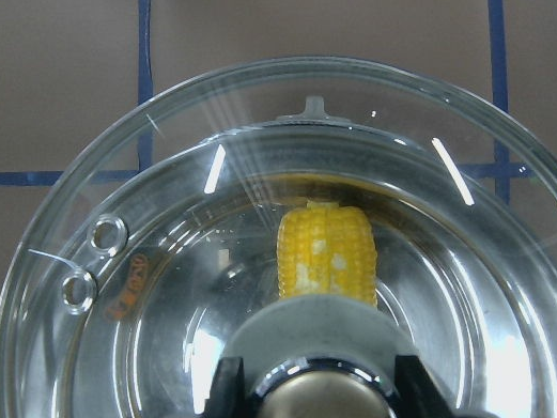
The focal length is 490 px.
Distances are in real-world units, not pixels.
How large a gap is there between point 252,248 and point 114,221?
8.1cm

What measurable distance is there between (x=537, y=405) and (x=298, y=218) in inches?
5.10

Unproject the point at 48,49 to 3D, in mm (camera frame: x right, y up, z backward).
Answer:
(-159, 110, -341)

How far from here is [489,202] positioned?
20.8 cm

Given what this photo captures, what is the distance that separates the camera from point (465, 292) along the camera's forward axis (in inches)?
9.32

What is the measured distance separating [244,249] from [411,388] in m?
0.141

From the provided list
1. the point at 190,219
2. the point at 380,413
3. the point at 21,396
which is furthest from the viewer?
the point at 190,219

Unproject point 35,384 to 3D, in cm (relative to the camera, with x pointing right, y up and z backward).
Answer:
(-9.4, -6.8, -19.3)

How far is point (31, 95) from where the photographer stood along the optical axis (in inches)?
13.42

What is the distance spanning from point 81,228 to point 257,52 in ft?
0.619

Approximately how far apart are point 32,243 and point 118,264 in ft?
0.110

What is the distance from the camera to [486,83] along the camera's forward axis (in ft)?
1.079

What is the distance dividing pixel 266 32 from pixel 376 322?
243 millimetres

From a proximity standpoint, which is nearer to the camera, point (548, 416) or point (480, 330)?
point (548, 416)

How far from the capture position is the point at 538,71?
12.92 inches

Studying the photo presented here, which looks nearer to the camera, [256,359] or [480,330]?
[256,359]

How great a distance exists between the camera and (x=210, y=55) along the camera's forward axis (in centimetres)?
33.7

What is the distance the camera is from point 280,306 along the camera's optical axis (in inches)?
6.14

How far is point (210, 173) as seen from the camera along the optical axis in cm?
21.3

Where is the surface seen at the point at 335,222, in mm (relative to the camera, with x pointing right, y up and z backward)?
(27, -7, -232)

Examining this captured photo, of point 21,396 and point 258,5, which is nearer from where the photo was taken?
point 21,396

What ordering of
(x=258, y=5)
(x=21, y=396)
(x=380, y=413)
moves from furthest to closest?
(x=258, y=5) > (x=21, y=396) > (x=380, y=413)

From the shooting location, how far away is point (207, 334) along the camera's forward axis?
0.873 feet
